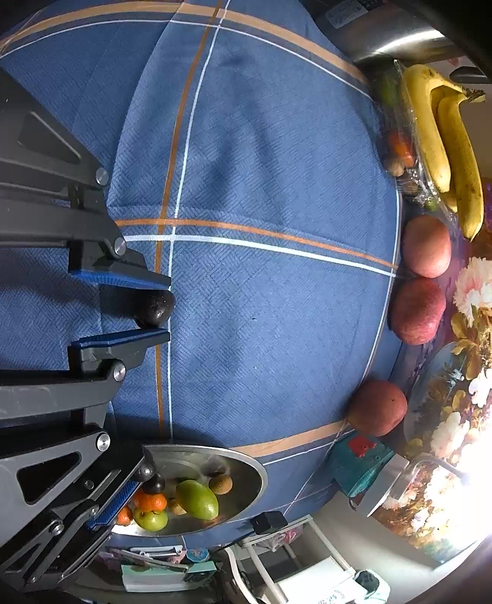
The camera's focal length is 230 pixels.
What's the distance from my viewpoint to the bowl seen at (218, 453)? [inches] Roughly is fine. 6 inches
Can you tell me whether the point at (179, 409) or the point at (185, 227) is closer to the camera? The point at (185, 227)
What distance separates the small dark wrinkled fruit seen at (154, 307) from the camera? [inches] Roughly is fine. 5 inches
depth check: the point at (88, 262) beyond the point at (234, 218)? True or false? False
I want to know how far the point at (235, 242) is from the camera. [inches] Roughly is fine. 6 inches
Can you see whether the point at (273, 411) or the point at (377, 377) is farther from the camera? The point at (377, 377)
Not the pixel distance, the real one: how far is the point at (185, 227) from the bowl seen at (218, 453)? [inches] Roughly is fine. 7 inches
